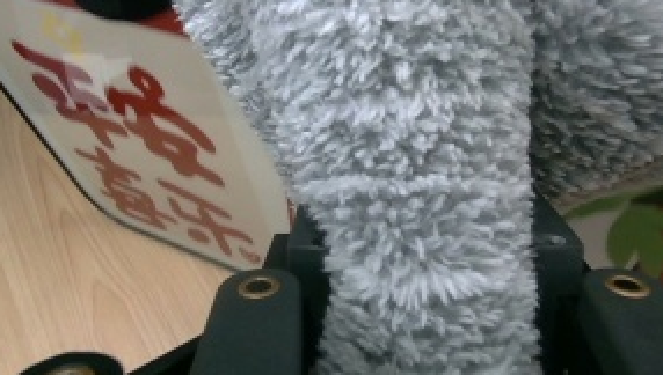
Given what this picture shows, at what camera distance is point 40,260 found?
12.44 inches

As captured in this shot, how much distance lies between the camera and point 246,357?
60mm

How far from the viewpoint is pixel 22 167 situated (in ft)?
1.156

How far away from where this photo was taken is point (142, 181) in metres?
0.245

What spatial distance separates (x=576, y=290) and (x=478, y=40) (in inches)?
1.60

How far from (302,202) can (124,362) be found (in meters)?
0.237

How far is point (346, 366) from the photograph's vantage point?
0.245ft

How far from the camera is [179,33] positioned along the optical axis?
0.504 feet

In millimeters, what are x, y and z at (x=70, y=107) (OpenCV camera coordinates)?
(-111, -34, 224)

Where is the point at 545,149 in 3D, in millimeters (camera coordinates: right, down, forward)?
(38, -7, 87)

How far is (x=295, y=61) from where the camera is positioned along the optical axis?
7.1cm

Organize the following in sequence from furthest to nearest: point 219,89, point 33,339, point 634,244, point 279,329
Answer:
point 33,339 → point 219,89 → point 634,244 → point 279,329

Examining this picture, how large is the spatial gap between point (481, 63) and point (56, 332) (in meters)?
0.299

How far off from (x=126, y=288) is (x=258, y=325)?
25.1 cm

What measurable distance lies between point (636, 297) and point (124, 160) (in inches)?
8.73

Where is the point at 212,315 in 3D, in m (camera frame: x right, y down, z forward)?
(-0.016, 0.017, 0.068)

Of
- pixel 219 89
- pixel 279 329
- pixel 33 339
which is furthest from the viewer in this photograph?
pixel 33 339

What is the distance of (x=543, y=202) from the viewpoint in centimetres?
8.8

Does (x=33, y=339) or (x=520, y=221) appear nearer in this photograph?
(x=520, y=221)

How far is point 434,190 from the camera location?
6.8 centimetres

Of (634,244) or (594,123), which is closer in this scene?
(594,123)

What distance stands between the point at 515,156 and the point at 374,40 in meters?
0.026

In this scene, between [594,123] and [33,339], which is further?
[33,339]
